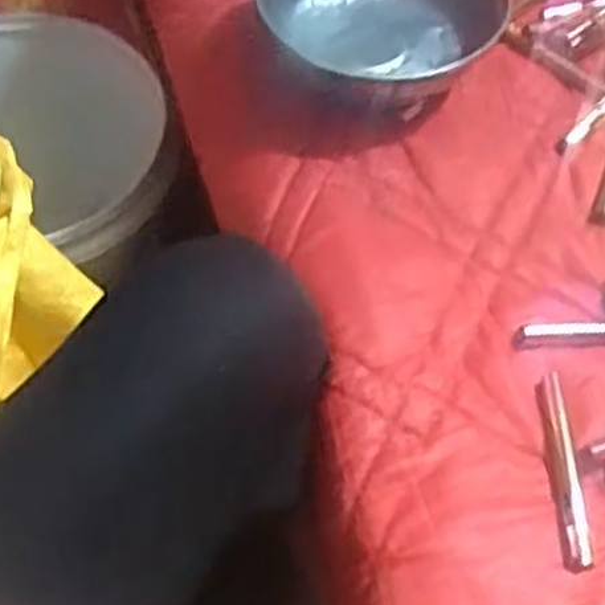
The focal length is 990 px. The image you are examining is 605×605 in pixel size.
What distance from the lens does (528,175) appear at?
1.813ft

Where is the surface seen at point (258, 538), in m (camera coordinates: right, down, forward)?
(-0.021, 0.107, 0.464)

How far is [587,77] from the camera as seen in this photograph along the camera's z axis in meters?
0.583

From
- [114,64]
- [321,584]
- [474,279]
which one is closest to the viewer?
[321,584]

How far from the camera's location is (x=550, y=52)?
58.7 centimetres

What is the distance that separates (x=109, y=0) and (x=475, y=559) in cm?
72.1

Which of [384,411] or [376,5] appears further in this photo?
[376,5]

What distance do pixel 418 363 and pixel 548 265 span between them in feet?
0.310

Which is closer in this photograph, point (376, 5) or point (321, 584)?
point (321, 584)

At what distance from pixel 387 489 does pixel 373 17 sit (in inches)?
12.24

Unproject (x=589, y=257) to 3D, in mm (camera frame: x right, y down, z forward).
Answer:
(147, -24, 524)

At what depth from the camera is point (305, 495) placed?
18.36 inches

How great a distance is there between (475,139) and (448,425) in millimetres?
178

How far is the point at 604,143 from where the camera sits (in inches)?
22.05

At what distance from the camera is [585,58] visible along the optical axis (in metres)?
0.590

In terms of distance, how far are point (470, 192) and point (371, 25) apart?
145mm

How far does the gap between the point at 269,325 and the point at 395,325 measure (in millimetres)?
64

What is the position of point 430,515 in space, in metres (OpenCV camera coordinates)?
(0.054, 0.090, 0.437)

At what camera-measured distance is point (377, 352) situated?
480mm

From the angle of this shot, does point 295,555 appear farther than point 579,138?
No

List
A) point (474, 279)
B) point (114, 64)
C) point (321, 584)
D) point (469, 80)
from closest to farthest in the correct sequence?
point (321, 584)
point (474, 279)
point (469, 80)
point (114, 64)

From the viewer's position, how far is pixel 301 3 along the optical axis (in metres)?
0.595

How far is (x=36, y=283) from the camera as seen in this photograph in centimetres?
59.1
